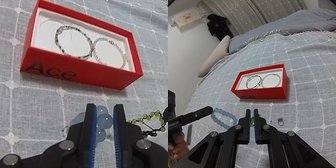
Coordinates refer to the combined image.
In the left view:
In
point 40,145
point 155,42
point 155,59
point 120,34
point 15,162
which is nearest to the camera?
point 15,162

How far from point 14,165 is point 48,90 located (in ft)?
0.602

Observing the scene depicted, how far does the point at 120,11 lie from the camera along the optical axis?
443mm

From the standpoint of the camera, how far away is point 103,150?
0.247 meters

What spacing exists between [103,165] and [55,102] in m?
0.109

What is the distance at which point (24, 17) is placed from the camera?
28.6 cm

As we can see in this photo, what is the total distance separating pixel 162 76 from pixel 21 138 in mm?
331

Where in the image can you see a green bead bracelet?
(150, 116)

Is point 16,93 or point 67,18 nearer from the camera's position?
point 16,93

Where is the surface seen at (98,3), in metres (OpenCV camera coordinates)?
(0.033, -0.195, 0.413)

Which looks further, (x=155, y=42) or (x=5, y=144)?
(x=155, y=42)

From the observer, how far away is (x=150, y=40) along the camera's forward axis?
1.458 feet

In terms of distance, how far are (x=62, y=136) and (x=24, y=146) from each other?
0.052 metres

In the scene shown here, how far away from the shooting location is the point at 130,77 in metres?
0.277

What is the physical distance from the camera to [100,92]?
0.958ft

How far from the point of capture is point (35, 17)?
228mm

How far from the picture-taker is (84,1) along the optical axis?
1.276 ft

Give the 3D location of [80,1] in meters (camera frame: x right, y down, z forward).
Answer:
(-0.011, -0.185, 0.382)
